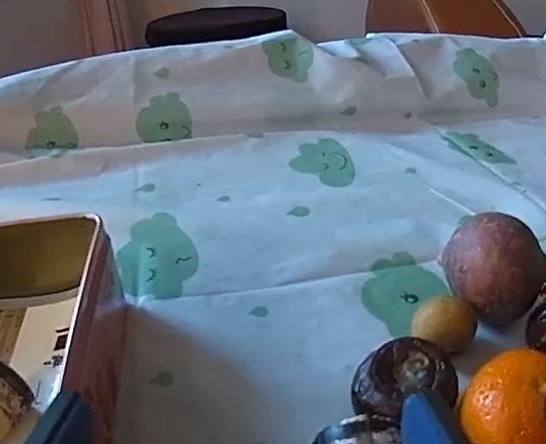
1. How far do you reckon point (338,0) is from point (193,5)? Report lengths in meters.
0.70
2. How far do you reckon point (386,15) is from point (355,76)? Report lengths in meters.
1.45
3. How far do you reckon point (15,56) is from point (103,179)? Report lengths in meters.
1.66
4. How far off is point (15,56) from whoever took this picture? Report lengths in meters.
1.66
